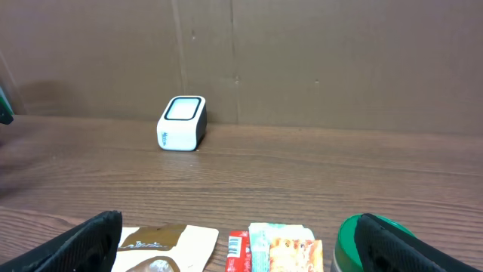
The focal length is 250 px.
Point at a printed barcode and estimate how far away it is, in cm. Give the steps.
Pixel: (234, 240)
Edges: (233, 256), (235, 236)
Size in pixels = sqrt((235 - 233)**2 + (256 - 236)**2) = 20 px
Real size ~ 2.5 cm
Depth = focal length * real size / size in pixels = 250 * 2.5 / 20 = 31.2 cm
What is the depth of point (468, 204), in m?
0.35
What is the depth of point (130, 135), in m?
0.62
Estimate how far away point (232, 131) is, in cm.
61.1
